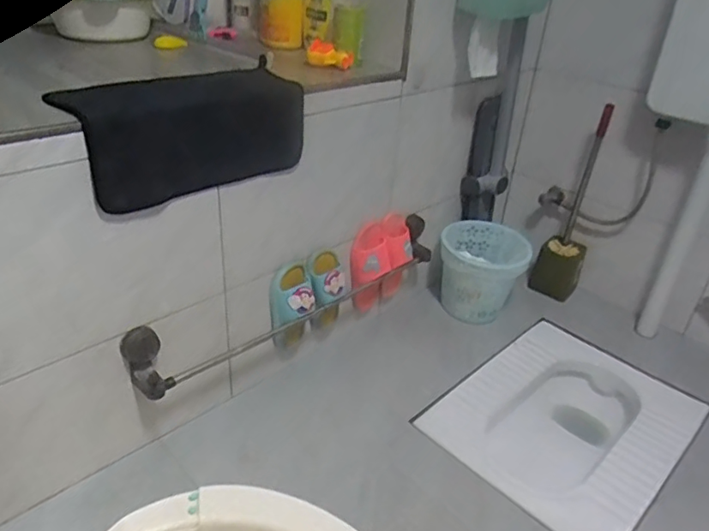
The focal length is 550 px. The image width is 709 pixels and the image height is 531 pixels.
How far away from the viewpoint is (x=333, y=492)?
1.004 metres

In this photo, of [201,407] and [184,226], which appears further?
[201,407]

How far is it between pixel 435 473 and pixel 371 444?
133 millimetres

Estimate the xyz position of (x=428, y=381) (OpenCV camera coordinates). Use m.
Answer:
(0.178, 0.281, 1.334)

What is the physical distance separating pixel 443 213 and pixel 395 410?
0.532 metres

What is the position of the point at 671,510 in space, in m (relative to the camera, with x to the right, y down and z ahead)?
(0.607, 0.468, 1.055)

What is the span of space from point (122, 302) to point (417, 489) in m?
0.620

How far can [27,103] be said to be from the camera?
30.02 inches

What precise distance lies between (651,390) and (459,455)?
536 millimetres

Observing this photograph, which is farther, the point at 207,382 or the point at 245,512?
the point at 207,382

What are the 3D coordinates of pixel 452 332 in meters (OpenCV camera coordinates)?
(0.259, 0.178, 1.461)

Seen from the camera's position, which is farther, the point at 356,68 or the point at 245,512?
the point at 356,68

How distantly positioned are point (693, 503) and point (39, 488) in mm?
1207

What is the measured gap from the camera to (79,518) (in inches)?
36.02

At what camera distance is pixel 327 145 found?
3.699 ft

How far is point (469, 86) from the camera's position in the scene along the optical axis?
4.169 ft

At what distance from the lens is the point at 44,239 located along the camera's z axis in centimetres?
75.8

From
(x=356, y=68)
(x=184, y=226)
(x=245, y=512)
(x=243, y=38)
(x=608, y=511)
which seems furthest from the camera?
(x=243, y=38)

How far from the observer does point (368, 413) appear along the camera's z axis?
1158 mm

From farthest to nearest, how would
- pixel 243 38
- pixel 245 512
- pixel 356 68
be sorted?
pixel 243 38 > pixel 356 68 > pixel 245 512

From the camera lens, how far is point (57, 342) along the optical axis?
83.0cm

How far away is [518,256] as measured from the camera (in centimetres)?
145.2

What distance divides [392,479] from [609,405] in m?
0.627
